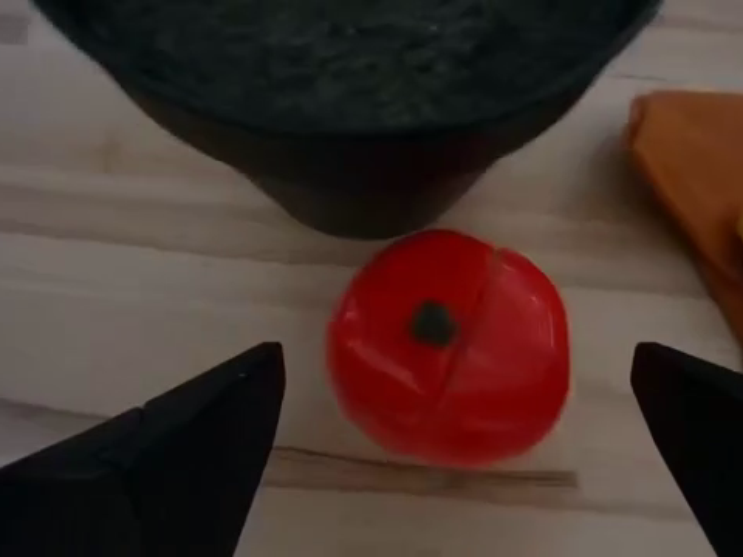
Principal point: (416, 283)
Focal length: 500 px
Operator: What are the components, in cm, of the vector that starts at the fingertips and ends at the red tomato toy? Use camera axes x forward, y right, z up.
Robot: (-0.3, -0.3, 0.6)
